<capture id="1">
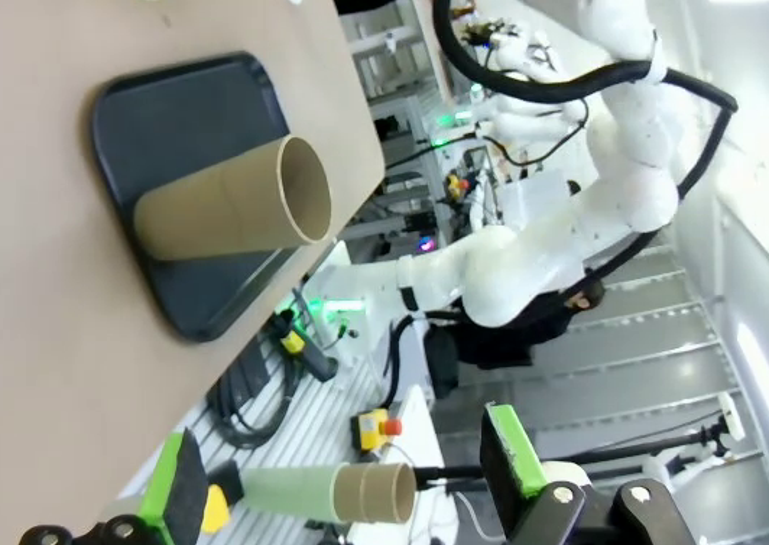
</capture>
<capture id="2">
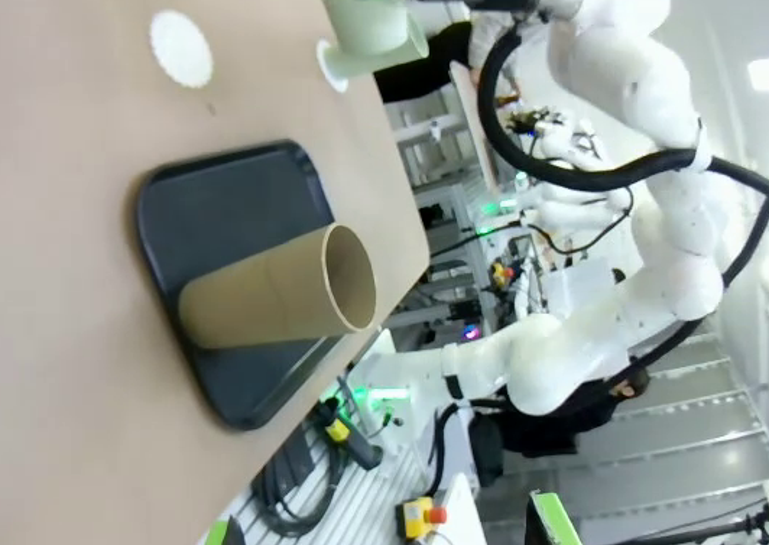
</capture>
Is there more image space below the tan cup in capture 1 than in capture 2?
yes
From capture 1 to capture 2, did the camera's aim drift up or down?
up
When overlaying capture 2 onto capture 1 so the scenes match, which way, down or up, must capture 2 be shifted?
up
